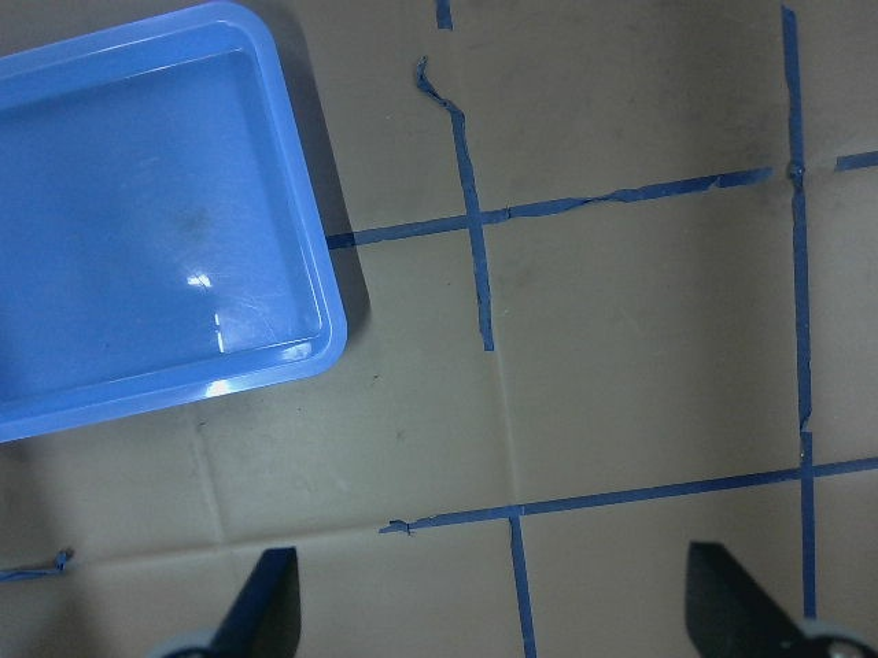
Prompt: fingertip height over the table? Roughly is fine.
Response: 34 centimeters

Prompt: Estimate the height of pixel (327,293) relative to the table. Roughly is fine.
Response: 3 centimeters

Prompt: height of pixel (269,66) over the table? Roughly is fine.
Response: 3 centimeters

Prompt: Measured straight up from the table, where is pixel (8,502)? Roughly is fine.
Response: 0 centimeters

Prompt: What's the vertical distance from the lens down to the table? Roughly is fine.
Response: 48 centimeters

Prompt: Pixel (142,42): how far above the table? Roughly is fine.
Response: 3 centimeters

